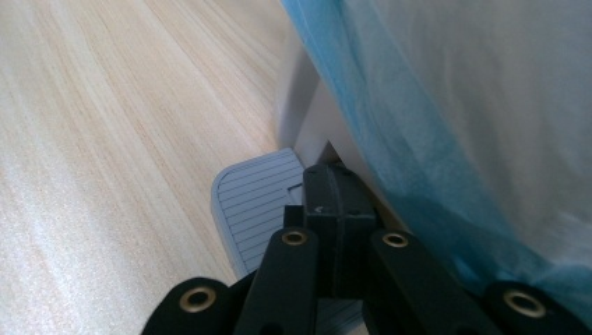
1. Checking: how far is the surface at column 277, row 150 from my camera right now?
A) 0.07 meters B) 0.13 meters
B
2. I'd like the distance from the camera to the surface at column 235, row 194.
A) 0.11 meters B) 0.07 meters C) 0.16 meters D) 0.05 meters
A
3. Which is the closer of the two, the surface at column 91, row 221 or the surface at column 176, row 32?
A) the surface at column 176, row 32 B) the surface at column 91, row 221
B
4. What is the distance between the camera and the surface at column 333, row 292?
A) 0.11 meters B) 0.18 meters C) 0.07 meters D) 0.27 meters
C
